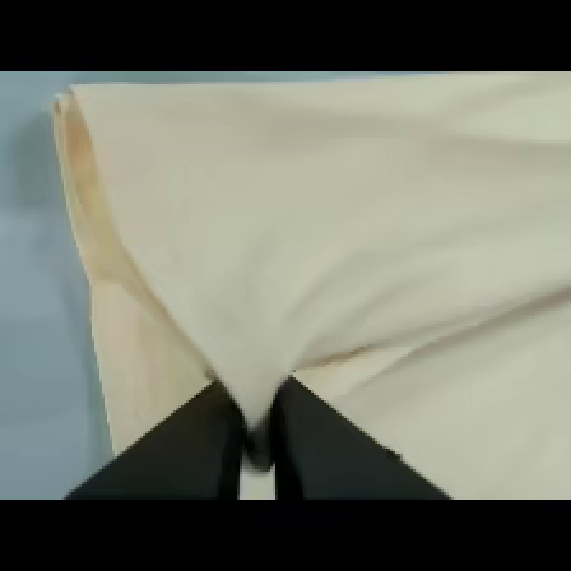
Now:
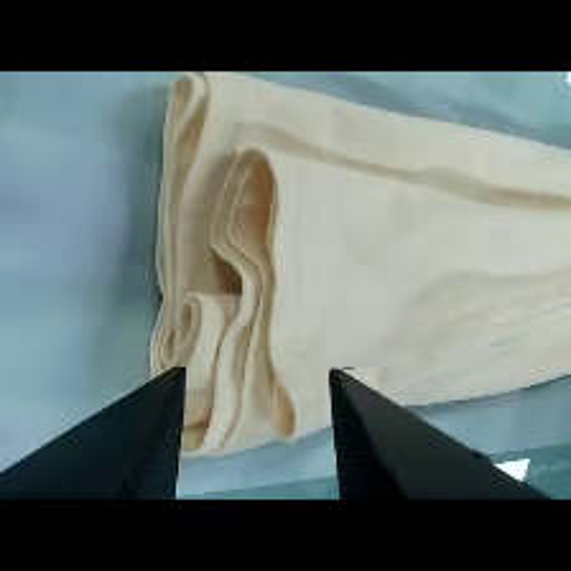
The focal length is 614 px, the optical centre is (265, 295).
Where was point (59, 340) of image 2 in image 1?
[62, 376]
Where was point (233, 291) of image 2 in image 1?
moved
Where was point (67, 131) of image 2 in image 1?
[21, 210]
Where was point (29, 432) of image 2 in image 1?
[56, 454]
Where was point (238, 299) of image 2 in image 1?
moved
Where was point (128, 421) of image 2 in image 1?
on the gripper
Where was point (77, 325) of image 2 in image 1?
[74, 361]
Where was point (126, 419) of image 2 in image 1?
on the gripper
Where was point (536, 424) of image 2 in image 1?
out of view
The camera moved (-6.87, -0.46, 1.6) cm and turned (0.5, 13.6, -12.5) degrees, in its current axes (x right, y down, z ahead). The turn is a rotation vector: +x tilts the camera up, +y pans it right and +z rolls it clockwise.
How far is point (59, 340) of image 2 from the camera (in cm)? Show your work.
Match in image 1: (62, 376)
Lens distortion: small
Corrected for the turn = (62, 376) rotated by (-0.5, -13.6, 12.5) degrees = (-132, 323)
Disparity in x = -132 − 59 = -191 px
Pixels from centre = -132 − 265 = -397 px
Depth = (focal length × move right − pixels from centre × move ahead) / disparity = (614 × (-6.87) − (-397) × 1.6) / (-191) = (-4218.18 − (-635.2)) / (-191) = -3582.98 / (-191) = 18.8 cm
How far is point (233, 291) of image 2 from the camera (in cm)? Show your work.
Match in image 1: it moved, so can't triangulate
Estimated depth ≈ 19.8 cm
